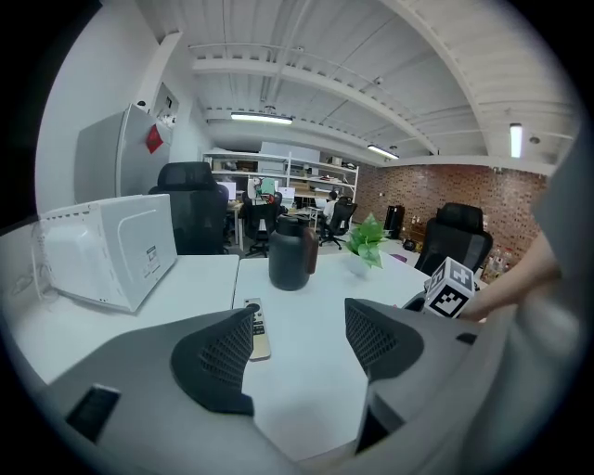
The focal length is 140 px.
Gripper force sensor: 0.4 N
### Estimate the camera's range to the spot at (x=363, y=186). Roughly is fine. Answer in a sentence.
The camera is 5.2 metres from the spot at (x=363, y=186).

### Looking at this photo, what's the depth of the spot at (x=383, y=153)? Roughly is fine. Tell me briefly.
3.2 metres, roughly.

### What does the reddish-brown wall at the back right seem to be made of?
It seems to be made of bricks.

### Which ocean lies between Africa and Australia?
The Indian Ocean

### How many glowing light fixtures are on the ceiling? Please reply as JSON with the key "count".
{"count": 3}

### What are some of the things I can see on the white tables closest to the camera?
microwave, dark jug, remote control, plant, patterned cube

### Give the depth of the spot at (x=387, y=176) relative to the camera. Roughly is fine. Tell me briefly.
4.3 metres.

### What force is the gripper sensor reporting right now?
0.4 N

